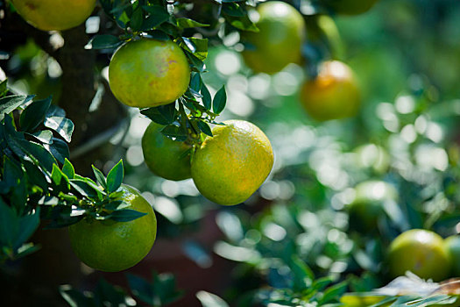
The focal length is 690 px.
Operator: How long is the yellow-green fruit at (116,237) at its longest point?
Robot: 6.8 cm.
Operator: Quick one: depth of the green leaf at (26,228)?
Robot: 48.1 cm.
